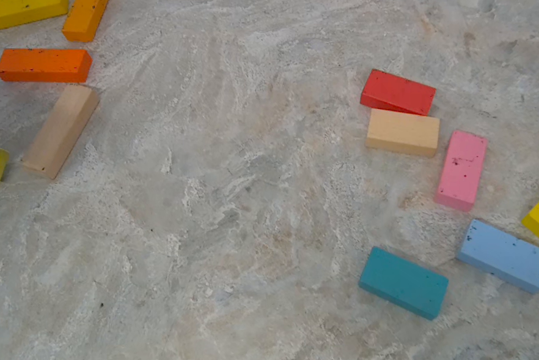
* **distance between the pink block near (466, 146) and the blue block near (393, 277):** 126 mm
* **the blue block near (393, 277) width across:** 31 mm
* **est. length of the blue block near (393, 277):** 61 mm
